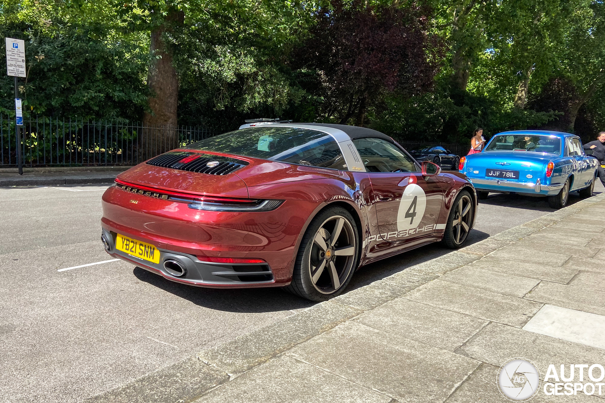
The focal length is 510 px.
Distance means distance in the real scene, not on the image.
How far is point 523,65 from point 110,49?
92.1 feet

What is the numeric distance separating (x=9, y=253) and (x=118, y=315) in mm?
2249

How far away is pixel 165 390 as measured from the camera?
2419 millimetres

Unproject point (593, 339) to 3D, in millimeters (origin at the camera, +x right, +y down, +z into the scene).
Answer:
(1876, 888, 3276)

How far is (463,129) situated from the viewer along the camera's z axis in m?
32.0

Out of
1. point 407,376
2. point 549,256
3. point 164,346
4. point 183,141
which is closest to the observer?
point 407,376

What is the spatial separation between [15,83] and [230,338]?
1204cm

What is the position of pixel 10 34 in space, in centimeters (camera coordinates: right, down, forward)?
(-831, -476, 1441)

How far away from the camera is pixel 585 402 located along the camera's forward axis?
97.8 inches

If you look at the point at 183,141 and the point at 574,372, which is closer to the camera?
the point at 574,372

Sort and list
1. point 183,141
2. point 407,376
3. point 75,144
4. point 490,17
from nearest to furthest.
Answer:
point 407,376
point 75,144
point 183,141
point 490,17

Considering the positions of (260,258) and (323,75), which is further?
(323,75)

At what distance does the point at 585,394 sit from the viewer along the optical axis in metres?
2.56

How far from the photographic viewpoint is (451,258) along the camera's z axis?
5250 mm

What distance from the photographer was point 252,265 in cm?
359

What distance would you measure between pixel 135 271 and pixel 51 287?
30.2 inches

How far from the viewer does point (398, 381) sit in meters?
2.57

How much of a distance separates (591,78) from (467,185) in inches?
1823

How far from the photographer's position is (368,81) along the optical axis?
2135cm

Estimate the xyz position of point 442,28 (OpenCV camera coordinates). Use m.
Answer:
(7.46, -9.24, 27.12)

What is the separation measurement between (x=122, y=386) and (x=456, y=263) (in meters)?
3.60

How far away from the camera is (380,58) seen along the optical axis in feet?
69.0

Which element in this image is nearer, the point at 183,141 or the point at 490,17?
the point at 183,141
